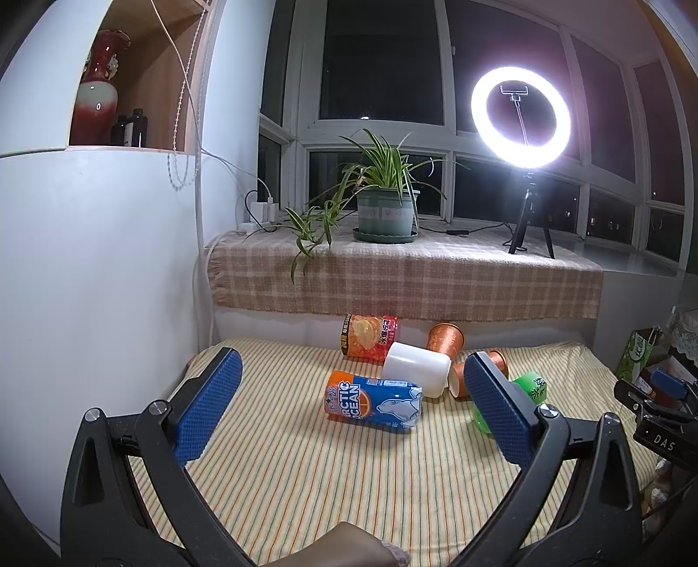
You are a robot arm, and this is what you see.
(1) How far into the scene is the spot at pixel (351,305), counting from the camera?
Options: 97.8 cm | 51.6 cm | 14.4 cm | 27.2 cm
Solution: 51.6 cm
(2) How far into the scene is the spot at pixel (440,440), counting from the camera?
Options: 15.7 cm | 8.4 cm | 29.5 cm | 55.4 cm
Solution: 29.5 cm
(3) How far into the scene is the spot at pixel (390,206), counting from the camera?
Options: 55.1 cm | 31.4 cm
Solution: 55.1 cm
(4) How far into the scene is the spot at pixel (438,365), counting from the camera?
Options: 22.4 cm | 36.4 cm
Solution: 36.4 cm
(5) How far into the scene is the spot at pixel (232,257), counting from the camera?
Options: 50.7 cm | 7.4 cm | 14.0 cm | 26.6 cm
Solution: 50.7 cm
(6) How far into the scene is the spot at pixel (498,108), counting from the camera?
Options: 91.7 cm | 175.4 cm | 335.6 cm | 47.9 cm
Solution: 47.9 cm
